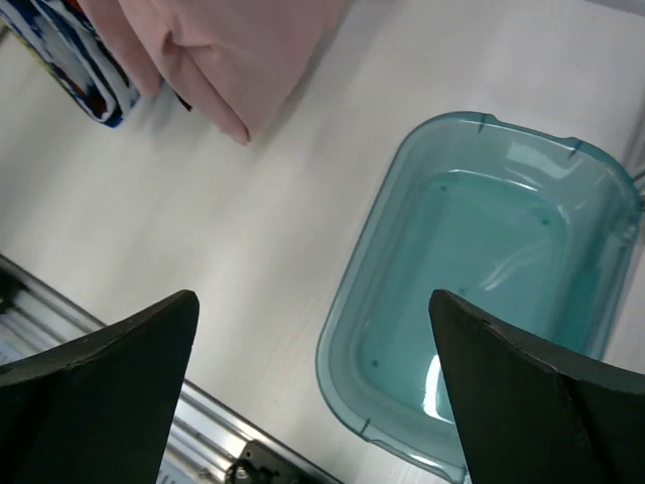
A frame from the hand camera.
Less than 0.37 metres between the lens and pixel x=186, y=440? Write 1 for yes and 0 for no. 0
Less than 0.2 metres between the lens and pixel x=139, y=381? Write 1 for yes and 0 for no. 1
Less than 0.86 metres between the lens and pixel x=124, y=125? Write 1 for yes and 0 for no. 1
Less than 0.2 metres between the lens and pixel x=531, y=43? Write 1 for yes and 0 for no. 0
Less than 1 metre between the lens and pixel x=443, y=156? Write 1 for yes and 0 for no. 1
